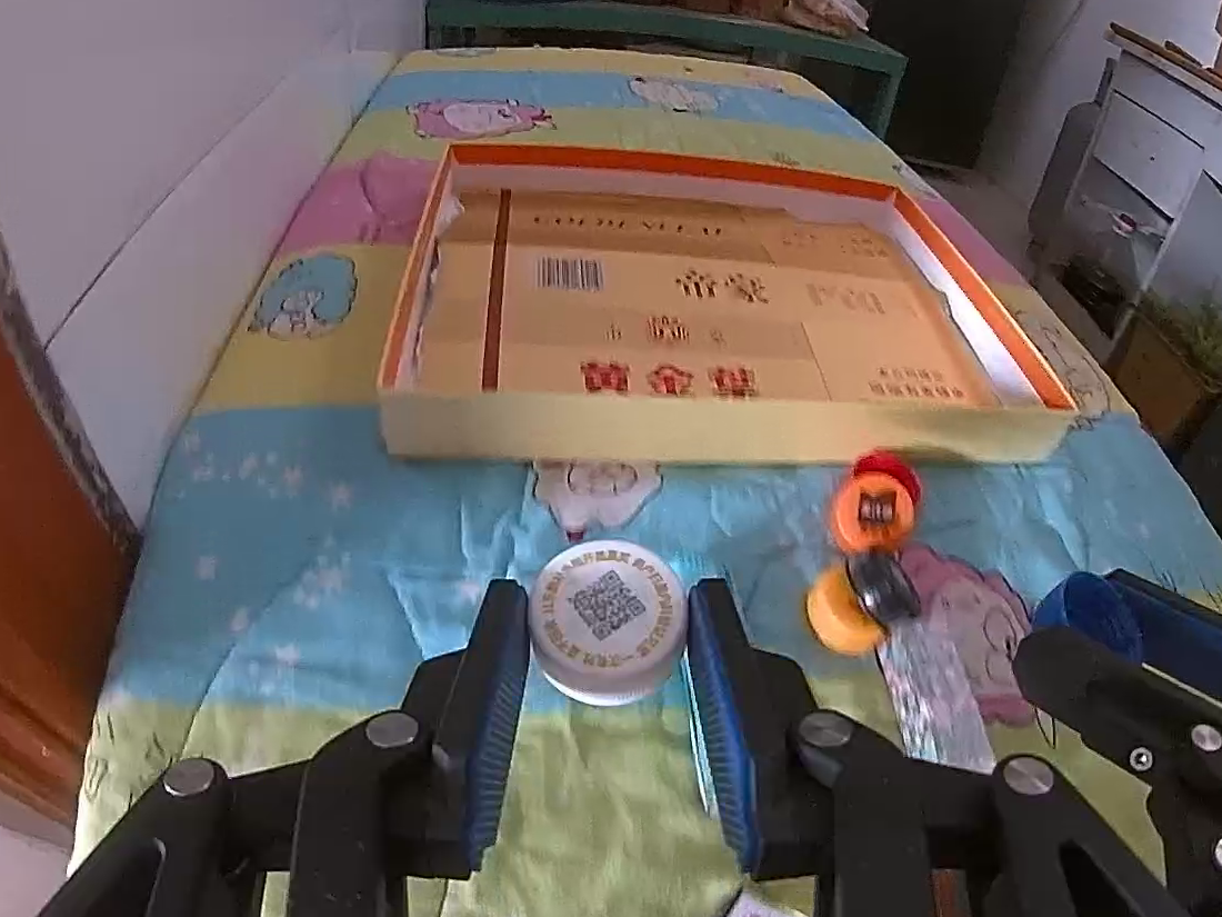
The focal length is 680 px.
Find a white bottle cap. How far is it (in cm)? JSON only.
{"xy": [609, 607], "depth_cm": 11.8}
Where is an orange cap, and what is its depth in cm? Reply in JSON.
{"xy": [869, 511], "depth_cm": 22.7}
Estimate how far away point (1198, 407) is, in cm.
95.7
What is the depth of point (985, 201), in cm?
196.5
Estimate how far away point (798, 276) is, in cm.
35.5
